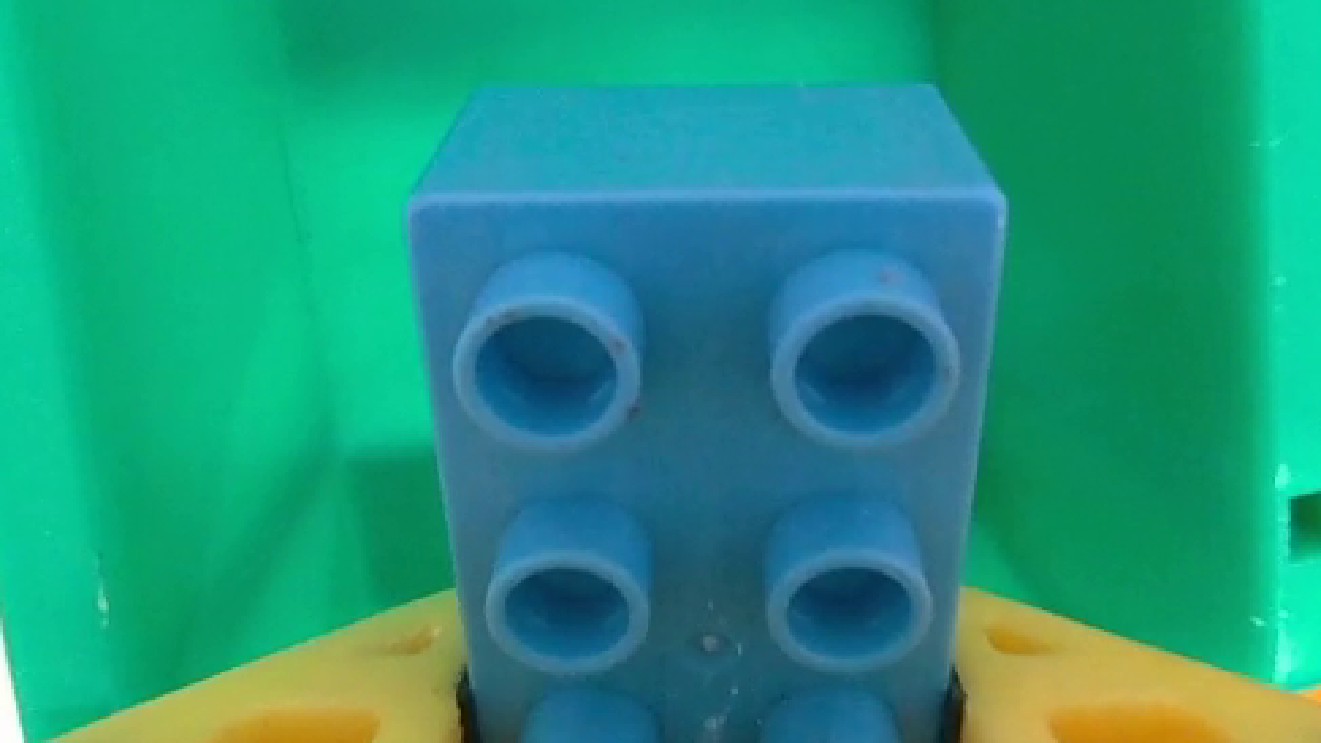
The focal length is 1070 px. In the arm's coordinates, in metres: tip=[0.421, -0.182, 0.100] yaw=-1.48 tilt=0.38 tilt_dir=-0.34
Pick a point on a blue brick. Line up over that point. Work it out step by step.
Blue brick: pixel (709, 405)
Going straight down, the gripper lands at: (709, 644)
Error right in the image ≈ -0.005 m
Error up in the image ≈ 0.029 m
Image right, in the arm's axes = (cos(yaw), sin(yaw)) = (cos(-1.48), sin(-1.48)) = (0.091, -0.996)
Image up, in the arm's axes = (-sin(yaw), cos(yaw)) = (0.996, 0.091)
Move = error right × image right + error up × image up = -0.005 × (0.091, -0.996) + 0.029 × (0.996, 0.091) = (0.028, 0.008) m
New position = tip + move = (0.421, -0.182) + (0.028, 0.008) = (0.449, -0.174) m
Length of the move = √(0.028² + 0.008²) = 0.029 m
Lined up before the move (within 0.02 m)? 0.029 ≥ 0.02, so no
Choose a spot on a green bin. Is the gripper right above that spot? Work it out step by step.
Green bin: pixel (96, 131)
Going straight down, the gripper lands at: (709, 644)
Error right in the image ≈ -0.052 m
Error up in the image ≈ 0.045 m
Image right, in the arm's axes = (cos(yaw), sin(yaw)) = (cos(-1.48), sin(-1.48)) = (0.091, -0.996)
Image up, in the arm's axes = (-sin(yaw), cos(yaw)) = (0.996, 0.091)
Move = error right × image right + error up × image up = -0.052 × (0.091, -0.996) + 0.045 × (0.996, 0.091) = (0.040, 0.056) m
New position = tip + move = (0.421, -0.182) + (0.040, 0.056) = (0.461, -0.126) m
Length of the move = √(0.040² + 0.056²) = 0.069 m
Lined up (within 0.02 m)? 0.069 ≥ 0.02, so no
